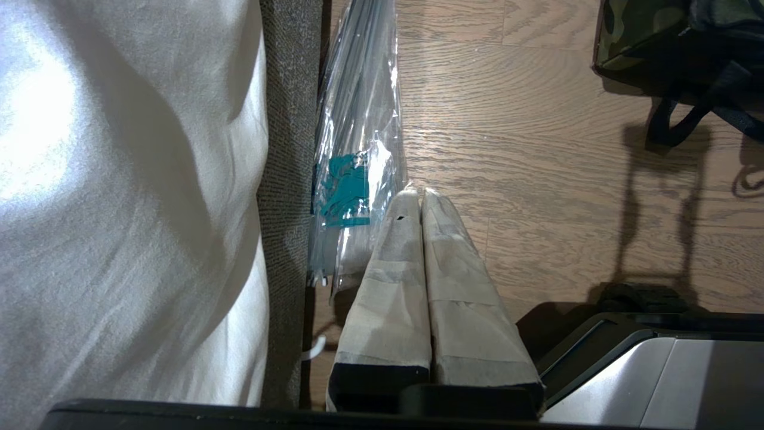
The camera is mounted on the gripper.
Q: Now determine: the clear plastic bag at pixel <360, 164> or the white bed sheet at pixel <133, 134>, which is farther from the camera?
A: the clear plastic bag
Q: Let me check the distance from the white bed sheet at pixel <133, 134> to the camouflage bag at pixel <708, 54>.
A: 57.1 centimetres
